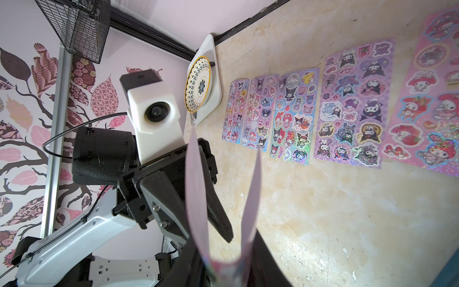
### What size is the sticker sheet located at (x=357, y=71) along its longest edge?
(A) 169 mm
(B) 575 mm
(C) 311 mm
(A)

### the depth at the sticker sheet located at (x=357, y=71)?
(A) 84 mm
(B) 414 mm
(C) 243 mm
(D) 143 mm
(C)

